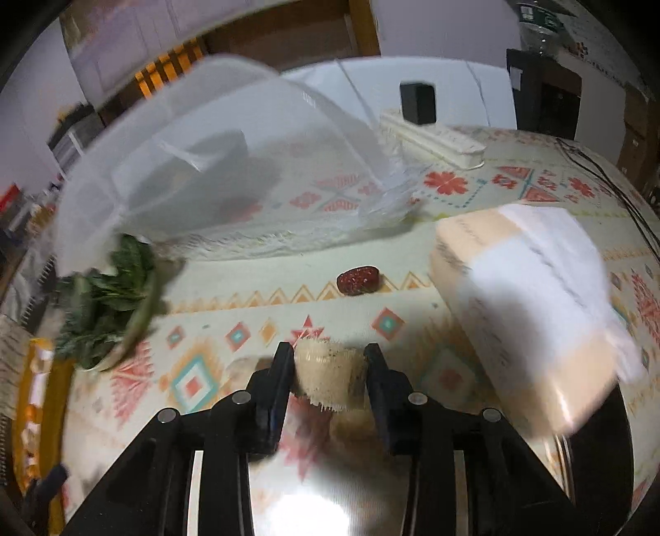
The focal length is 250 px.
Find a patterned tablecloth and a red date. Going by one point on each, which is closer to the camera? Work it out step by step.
Patterned tablecloth: at (255, 297), depth ≈ 20.9 cm
Red date: at (358, 281), depth ≈ 17.6 cm
Comparison: 17.6 < 20.9
Closer to the camera: red date
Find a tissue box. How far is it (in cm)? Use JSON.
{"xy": [527, 297], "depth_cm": 9.4}
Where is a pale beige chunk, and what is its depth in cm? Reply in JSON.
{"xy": [325, 371], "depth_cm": 9.9}
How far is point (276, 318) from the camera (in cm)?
19.2
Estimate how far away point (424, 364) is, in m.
0.146
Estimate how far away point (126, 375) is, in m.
0.187
